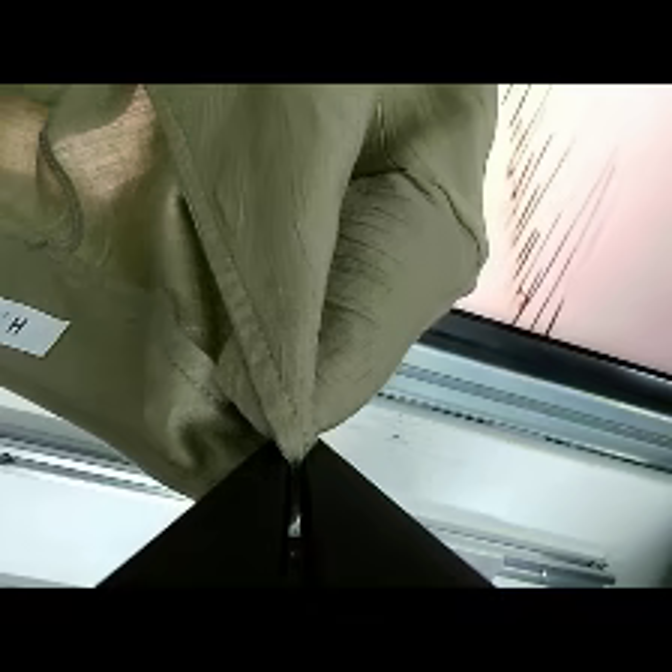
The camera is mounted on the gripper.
From where this photo was taken, how far away is pixel column 76, row 493? Report lengths in centimetres.
Answer: 44 cm
the camera and pixel column 625, row 346 less than 30 cm apart? True or false?
Answer: false
the depth at pixel column 574, row 571? Report lengths in centimetres.
Answer: 49 cm
Camera distance of pixel column 508, row 556? Report lengths in centimetres.
Answer: 48 cm
Estimate how far from the lens pixel column 565, row 319 is. Report lengths in centimetres.
Answer: 40 cm
